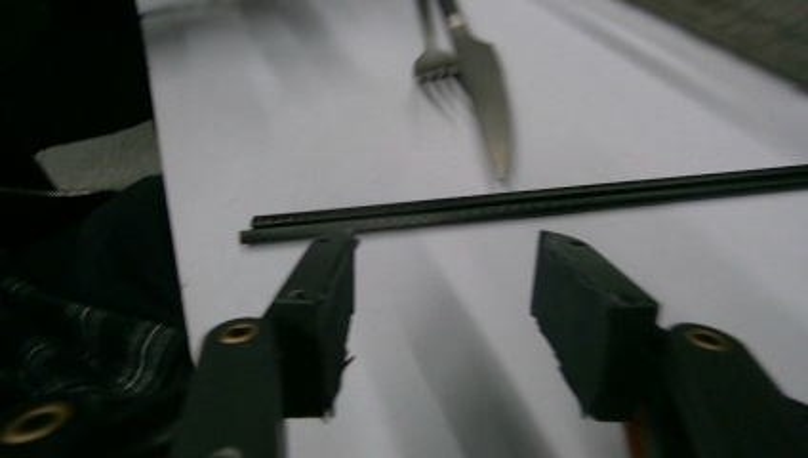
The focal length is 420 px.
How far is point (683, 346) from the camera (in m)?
0.064
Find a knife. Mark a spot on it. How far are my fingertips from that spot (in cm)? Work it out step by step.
Where the fingertips would meet: at (436, 253), depth ≈ 11.2 cm
Knife: at (479, 62), depth ≈ 21.1 cm
Ahead = object depth - fingertip depth = 21.1 - 11.2 = 9.9 cm
Right of the fingertips ≈ 3.0 cm
Down from the fingertips ≈ -9.2 cm
Distance = √(ahead² + right² + down²) = √(9.9² + 3.0² + (-9.2)²) = 13.8 cm
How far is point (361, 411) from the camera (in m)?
0.131
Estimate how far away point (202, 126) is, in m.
0.240
